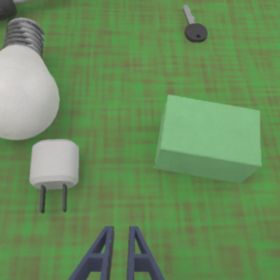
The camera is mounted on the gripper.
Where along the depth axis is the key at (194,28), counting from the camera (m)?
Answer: 0.249 meters
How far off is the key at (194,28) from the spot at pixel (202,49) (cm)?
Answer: 2.1 centimeters
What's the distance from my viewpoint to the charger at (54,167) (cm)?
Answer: 16.7 centimeters
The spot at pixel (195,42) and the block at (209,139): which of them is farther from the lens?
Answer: the spot at pixel (195,42)
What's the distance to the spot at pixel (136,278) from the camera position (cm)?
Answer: 16.4 centimeters
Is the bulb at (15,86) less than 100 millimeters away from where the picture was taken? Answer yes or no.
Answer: no
